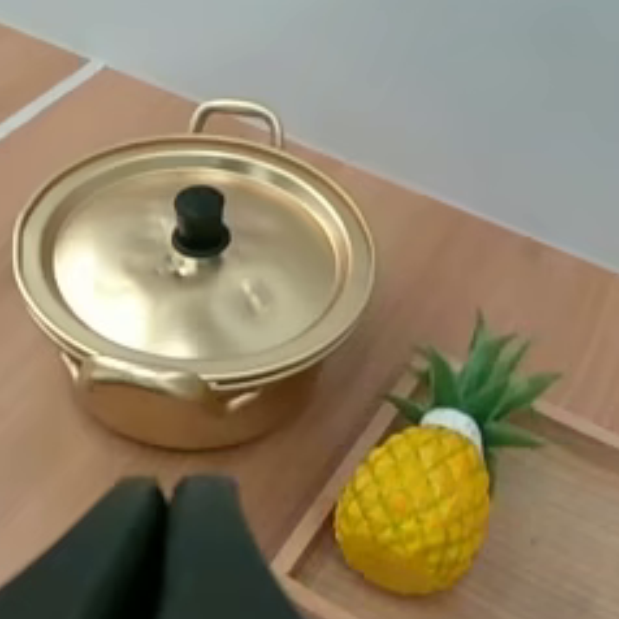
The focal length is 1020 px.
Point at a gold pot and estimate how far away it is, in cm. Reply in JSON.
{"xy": [191, 263], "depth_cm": 46.6}
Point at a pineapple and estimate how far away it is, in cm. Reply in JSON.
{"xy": [412, 516], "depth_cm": 38.7}
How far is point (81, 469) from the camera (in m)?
0.466
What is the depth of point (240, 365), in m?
0.424
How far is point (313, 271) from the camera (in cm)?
47.9
